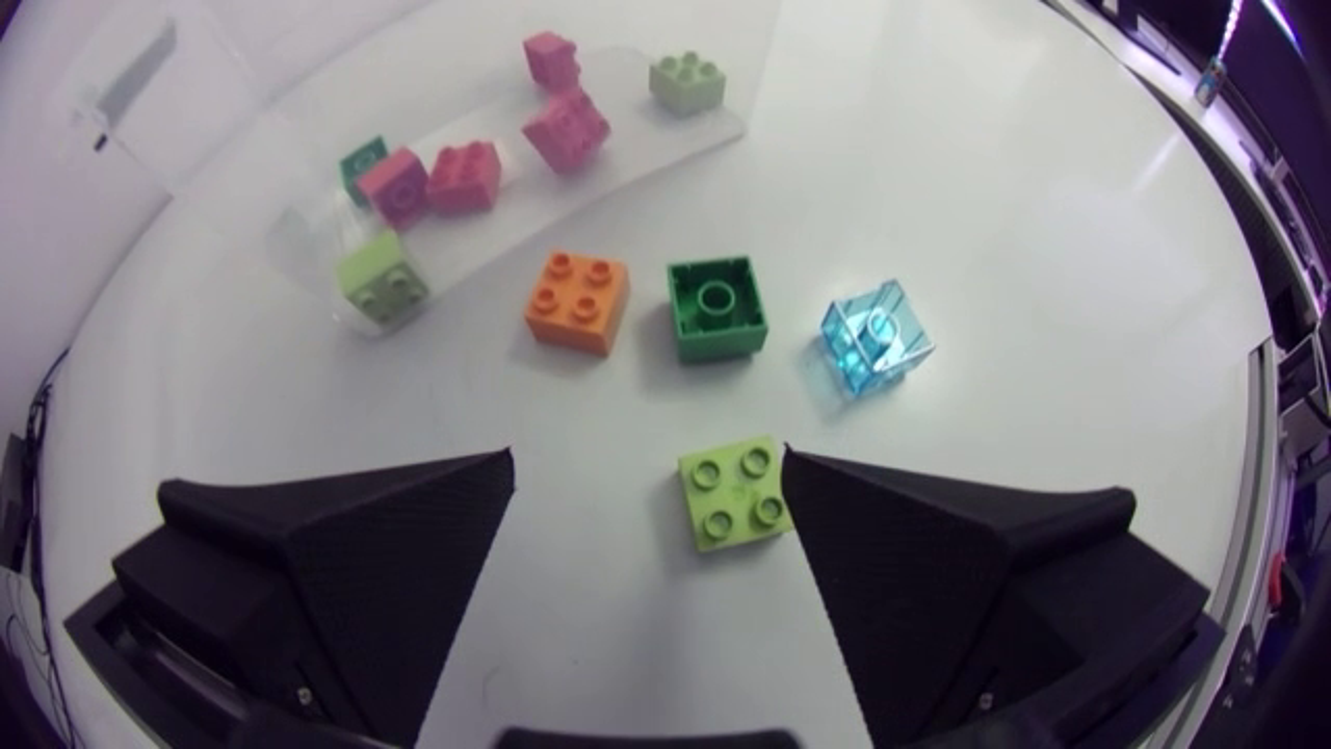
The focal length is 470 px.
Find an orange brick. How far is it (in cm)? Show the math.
Pixel: (579, 302)
Opposite edges: (565, 346), (588, 257)
Span in the image = sqrt((588 - 565)^2 + (346 - 257)^2) = 92 px
True span: about 3.5 cm
Distance from the camera = focal length * true span / span in the image = 470 * 3.5 / 92 = 17.9 cm
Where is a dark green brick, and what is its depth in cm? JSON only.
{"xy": [718, 311], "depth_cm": 17.7}
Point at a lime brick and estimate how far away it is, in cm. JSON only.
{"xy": [733, 494], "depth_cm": 13.4}
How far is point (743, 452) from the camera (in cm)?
13.9
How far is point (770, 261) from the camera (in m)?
0.198
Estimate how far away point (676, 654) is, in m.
0.132
